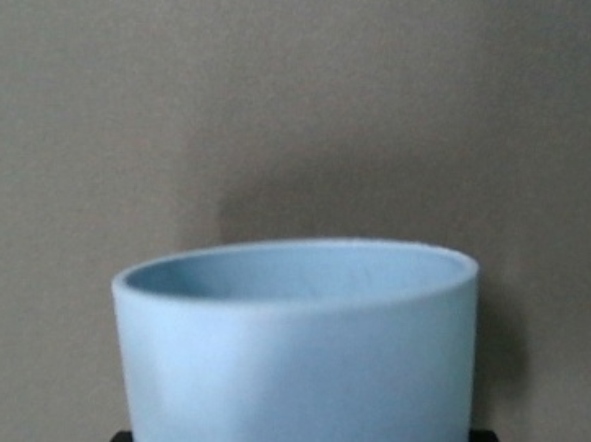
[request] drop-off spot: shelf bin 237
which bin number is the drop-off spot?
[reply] the drop-off spot is shelf bin 237.
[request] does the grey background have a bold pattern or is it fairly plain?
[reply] it's fairly plain, with just a fine grainy look and some soft shadows.
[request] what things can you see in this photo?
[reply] there's a light blue cup in front of a plain grey surface, with small dark bits of what looks like the gripper at the bottom edge.
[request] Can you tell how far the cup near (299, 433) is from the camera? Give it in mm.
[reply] 112
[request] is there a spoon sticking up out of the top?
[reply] no, nothing is sticking up out of it.
